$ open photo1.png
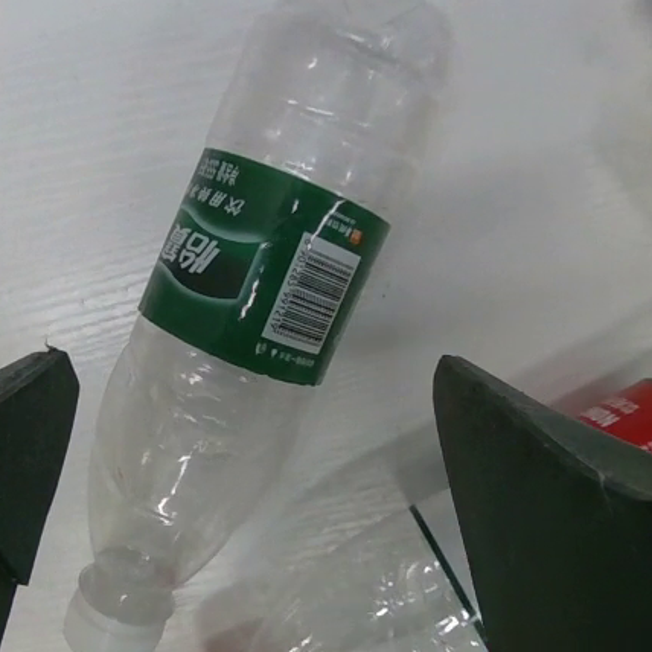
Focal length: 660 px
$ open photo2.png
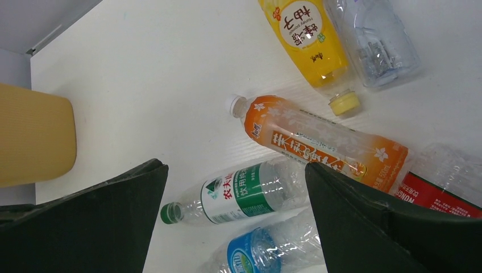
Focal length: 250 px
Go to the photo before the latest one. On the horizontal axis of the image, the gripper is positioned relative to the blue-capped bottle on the left.
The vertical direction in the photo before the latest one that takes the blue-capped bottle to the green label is down.
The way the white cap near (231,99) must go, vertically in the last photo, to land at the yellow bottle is up.
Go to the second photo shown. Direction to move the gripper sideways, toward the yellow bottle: right.
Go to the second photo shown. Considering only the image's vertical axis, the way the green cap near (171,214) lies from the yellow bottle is down.
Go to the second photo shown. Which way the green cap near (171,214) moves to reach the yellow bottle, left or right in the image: right.
